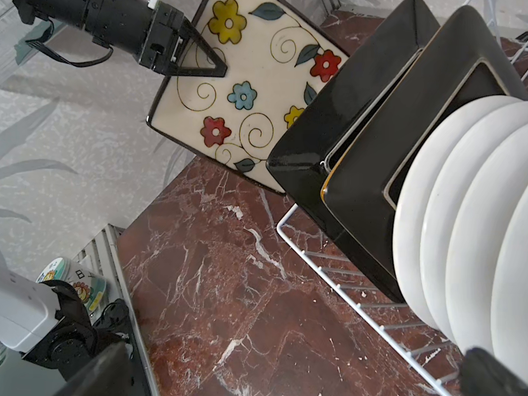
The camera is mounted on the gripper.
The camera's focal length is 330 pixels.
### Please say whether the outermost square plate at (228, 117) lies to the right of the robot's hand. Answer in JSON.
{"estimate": false}

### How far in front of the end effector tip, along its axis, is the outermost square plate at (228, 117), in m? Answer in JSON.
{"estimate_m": 0.370}

